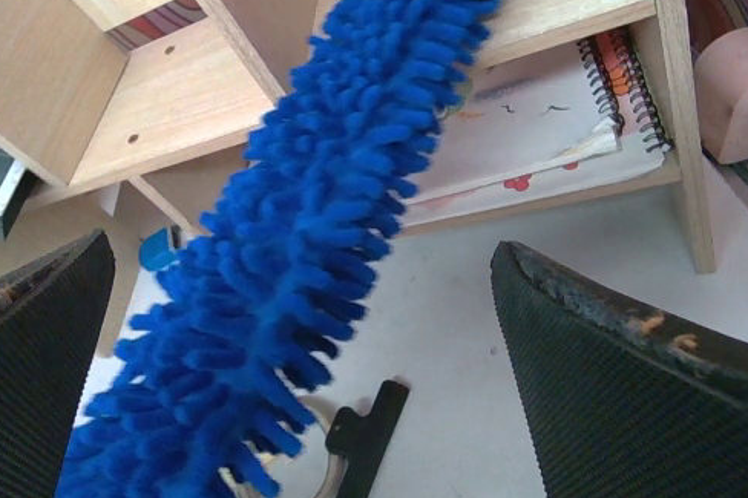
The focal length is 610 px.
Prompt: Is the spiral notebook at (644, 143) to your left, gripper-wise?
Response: nope

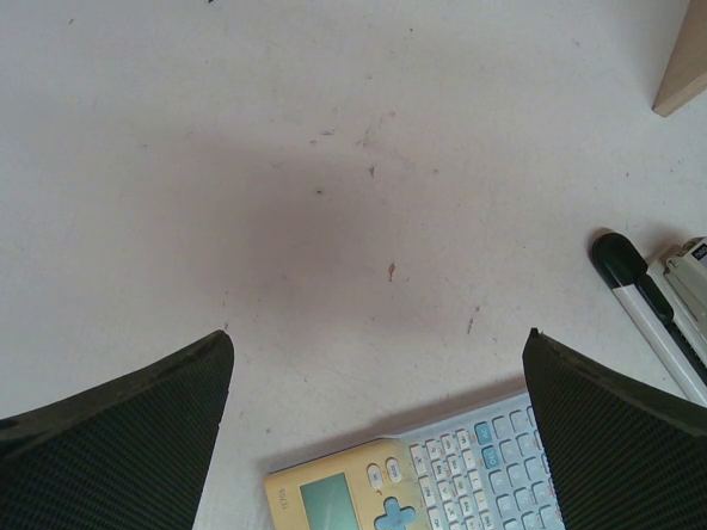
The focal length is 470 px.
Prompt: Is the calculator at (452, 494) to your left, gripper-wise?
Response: nope

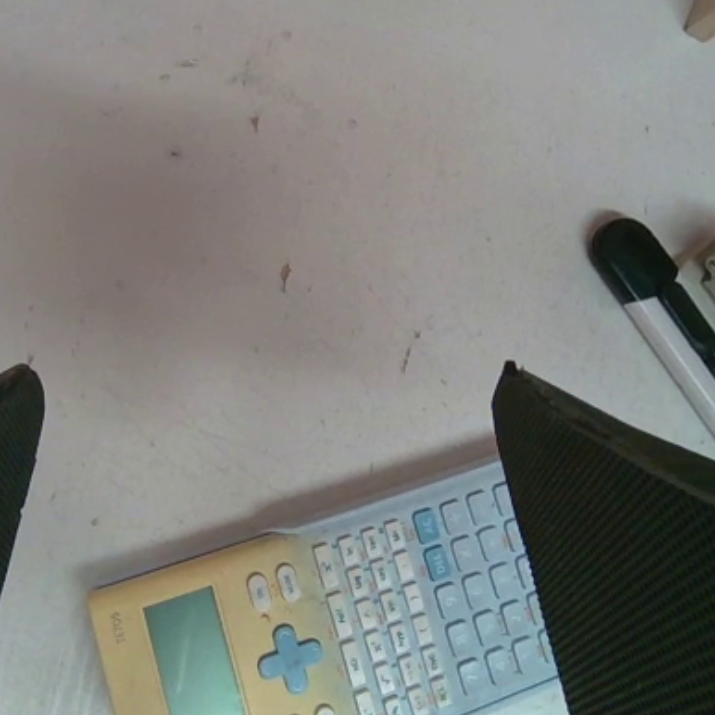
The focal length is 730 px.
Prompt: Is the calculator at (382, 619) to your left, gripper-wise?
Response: nope

